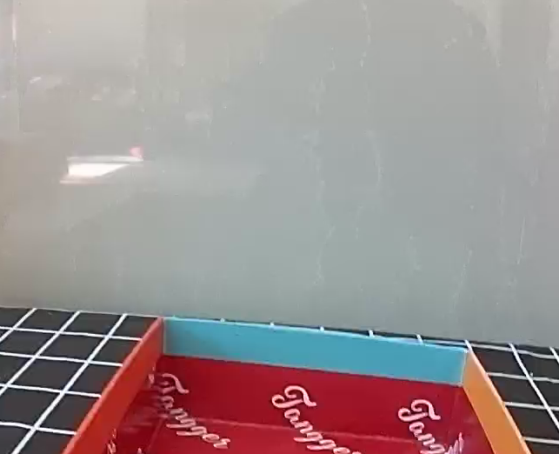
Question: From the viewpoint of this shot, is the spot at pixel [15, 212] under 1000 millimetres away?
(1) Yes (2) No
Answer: 1

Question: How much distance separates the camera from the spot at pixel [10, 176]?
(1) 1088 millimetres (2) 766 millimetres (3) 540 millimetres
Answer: 3

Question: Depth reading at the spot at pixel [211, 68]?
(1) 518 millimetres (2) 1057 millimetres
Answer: 1

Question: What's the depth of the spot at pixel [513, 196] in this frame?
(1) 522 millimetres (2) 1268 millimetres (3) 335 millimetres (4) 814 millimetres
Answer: 1

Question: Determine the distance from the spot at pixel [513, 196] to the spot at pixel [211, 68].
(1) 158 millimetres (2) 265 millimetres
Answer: 2

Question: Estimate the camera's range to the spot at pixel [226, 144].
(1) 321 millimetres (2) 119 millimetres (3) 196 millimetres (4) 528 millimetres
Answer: 4

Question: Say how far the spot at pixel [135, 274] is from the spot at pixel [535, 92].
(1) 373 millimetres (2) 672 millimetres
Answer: 1

